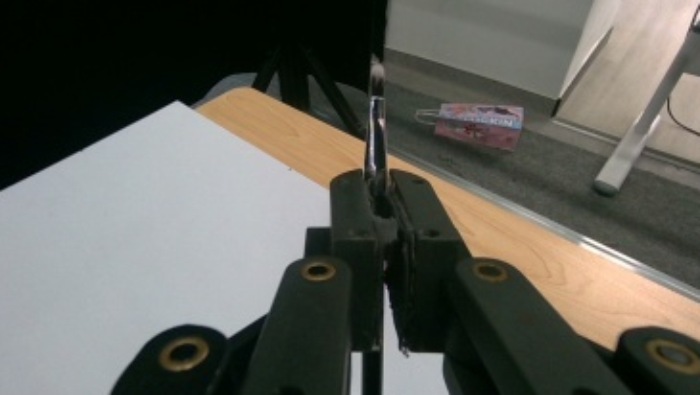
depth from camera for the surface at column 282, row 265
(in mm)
About 334 millimeters.
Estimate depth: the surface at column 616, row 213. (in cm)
It's about 123.9 centimeters away.
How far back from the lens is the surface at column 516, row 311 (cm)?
Its depth is about 6.2 centimeters.
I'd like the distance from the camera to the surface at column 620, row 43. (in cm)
The surface at column 620, row 43 sits about 198.8 centimeters away.
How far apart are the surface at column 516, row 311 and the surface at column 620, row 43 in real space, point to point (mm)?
I'd say 2420 millimeters.
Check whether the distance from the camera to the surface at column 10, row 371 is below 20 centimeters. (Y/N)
N
